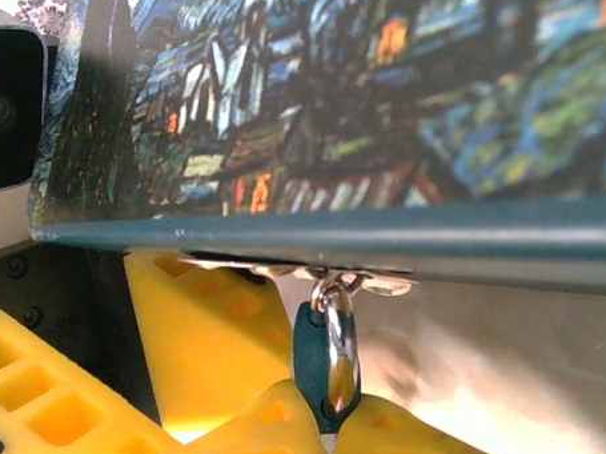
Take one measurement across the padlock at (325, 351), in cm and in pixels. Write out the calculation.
Physical span ≈ 1.1 cm
Edge pixels: (294, 351), (358, 353)
Span in pixels = √((358 − 294)² + (353 − 351)²) = 64 px
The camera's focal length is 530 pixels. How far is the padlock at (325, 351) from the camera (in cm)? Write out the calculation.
Depth = focal length × physical span / span in pixels = 530 × 1.1 / 64 = 9.1 cm
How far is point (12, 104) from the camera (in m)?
0.129
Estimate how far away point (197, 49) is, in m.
0.074
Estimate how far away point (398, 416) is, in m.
0.080
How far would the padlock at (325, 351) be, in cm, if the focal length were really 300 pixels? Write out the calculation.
Depth = focal length × physical span / span in pixels = 300 × 1.1 / 64 = 5.2 cm
